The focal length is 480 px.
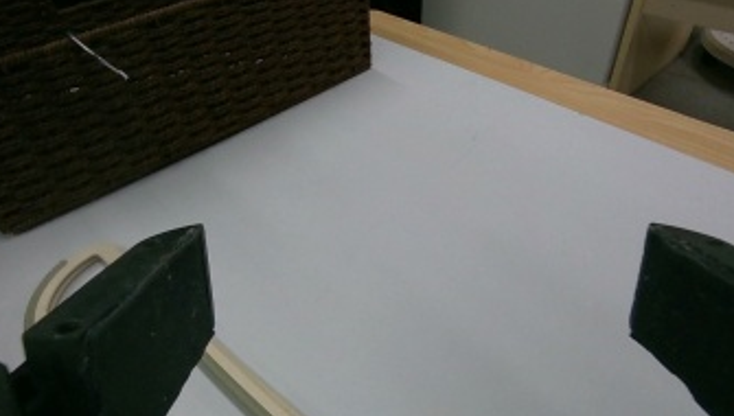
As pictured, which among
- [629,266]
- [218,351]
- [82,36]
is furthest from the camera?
[82,36]

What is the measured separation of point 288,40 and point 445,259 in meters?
0.26

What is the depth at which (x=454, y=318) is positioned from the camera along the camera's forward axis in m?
0.28

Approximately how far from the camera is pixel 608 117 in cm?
45.8

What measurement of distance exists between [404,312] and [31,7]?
51.5cm

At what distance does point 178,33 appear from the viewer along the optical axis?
0.37 meters

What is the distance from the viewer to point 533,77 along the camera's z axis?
52.7 centimetres

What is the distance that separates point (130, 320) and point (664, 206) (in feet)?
1.20

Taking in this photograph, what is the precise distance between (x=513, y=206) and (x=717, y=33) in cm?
173.2

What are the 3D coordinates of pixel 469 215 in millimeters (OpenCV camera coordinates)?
(76, 6, 348)

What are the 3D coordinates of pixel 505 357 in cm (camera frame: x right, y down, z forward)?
(7.7, 8.3, 26.1)

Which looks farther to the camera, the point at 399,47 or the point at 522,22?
the point at 522,22

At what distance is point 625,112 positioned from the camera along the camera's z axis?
0.46 m

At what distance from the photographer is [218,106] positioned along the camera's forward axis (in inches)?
16.56

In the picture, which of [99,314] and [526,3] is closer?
[99,314]

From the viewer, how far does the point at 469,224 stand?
340mm

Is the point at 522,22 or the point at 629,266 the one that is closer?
the point at 629,266

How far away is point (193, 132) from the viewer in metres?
0.42

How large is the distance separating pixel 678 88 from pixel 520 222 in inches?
61.26

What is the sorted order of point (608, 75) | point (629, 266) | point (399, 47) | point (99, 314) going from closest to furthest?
point (99, 314) < point (629, 266) < point (399, 47) < point (608, 75)

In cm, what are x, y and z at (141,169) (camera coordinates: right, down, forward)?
(-18.7, -3.2, 40.0)

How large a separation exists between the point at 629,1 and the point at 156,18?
132.1 cm

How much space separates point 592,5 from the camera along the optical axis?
4.352 ft
